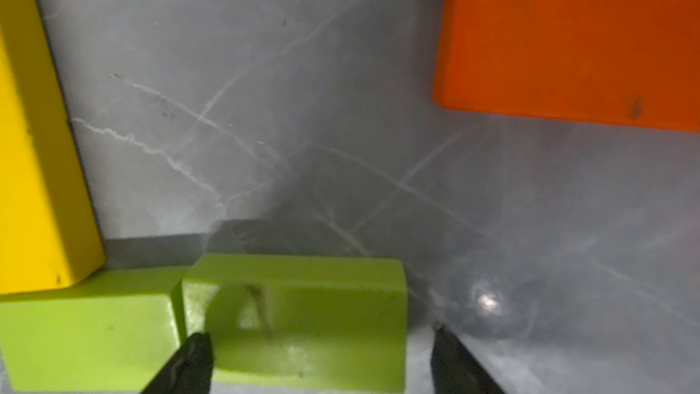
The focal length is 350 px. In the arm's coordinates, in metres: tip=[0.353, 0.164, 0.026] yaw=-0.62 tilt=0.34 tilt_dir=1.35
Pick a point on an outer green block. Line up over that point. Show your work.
Outer green block: pixel (298, 323)
Spot straight below the gripper: (308, 355)
Offset right in the picture ≈ -0.002 m
Offset up in the picture ≈ 0.011 m
Picture right, in the arm's axes = (cos(yaw), sin(yaw)) = (cos(-0.62), sin(-0.62)) = (0.814, -0.581)
Picture up, in the arm's axes = (-sin(yaw), cos(yaw)) = (0.581, 0.814)
Move = offset right × picture right + offset up × picture up = -0.002 × (0.814, -0.581) + 0.011 × (0.581, 0.814) = (0.005, 0.010) m
Goal = tip + move = (0.353, 0.164) + (0.005, 0.010) = (0.358, 0.174) m
Distance to move = √(0.005² + 0.010²) = 0.011 m
Lined up to begin with (within 0.02 m)? 0.011 < 0.02, so yes
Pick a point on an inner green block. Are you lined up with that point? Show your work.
Inner green block: pixel (88, 330)
Spot straight below the gripper: (308, 355)
Offset right in the picture ≈ -0.064 m
Offset up in the picture ≈ 0.002 m
Picture right, in the arm's axes = (cos(yaw), sin(yaw)) = (cos(-0.62), sin(-0.62)) = (0.814, -0.581)
Picture up, in the arm's axes = (-sin(yaw), cos(yaw)) = (0.581, 0.814)
Move = offset right × picture right + offset up × picture up = -0.064 × (0.814, -0.581) + 0.002 × (0.581, 0.814) = (-0.051, 0.039) m
Goal = tip + move = (0.353, 0.164) + (-0.051, 0.039) = (0.302, 0.203) m
Distance to move = √((-0.051)² + 0.039²) = 0.064 m
Lined up (within 0.02 m)? 0.064 ≥ 0.02, so no
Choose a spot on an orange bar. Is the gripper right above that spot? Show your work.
Orange bar: pixel (608, 48)
Spot straight below the gripper: (308, 355)
Offset right in the picture ≈ 0.064 m
Offset up in the picture ≈ 0.074 m
Picture right, in the arm's axes = (cos(yaw), sin(yaw)) = (cos(-0.62), sin(-0.62)) = (0.814, -0.581)
Picture up, in the arm's axes = (-sin(yaw), cos(yaw)) = (0.581, 0.814)
Move = offset right × picture right + offset up × picture up = 0.064 × (0.814, -0.581) + 0.074 × (0.581, 0.814) = (0.095, 0.023) m
Goal = tip + move = (0.353, 0.164) + (0.095, 0.023) = (0.448, 0.187) m
Distance to move = √(0.095² + 0.023²) = 0.098 m
Lined up (within 0.02 m)? 0.098 ≥ 0.02, so no
